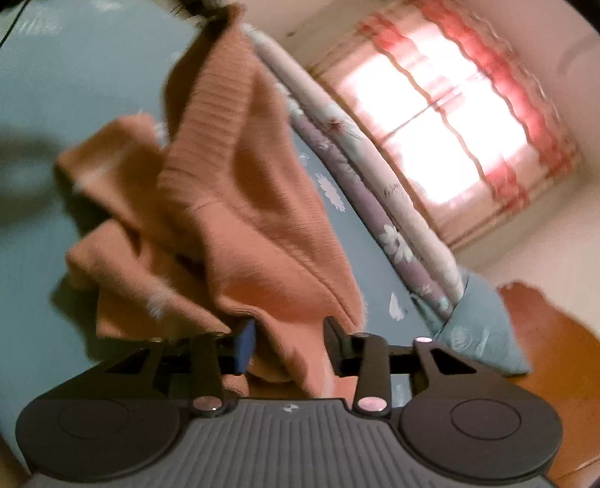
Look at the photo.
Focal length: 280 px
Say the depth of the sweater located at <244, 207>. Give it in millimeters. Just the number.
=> 175
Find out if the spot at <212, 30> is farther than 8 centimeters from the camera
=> yes
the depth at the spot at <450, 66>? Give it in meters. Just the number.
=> 1.747
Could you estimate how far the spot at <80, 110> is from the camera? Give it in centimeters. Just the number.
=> 22.1
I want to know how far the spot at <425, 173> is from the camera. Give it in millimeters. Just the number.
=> 2138
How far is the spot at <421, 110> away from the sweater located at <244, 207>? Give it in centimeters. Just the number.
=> 247.7
